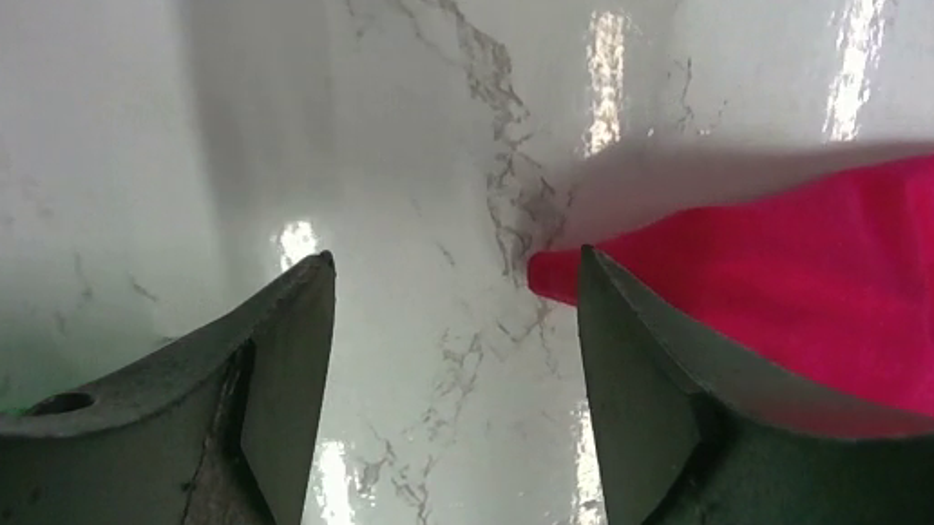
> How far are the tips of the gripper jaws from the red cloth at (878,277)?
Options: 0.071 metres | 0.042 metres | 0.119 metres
0.119 metres
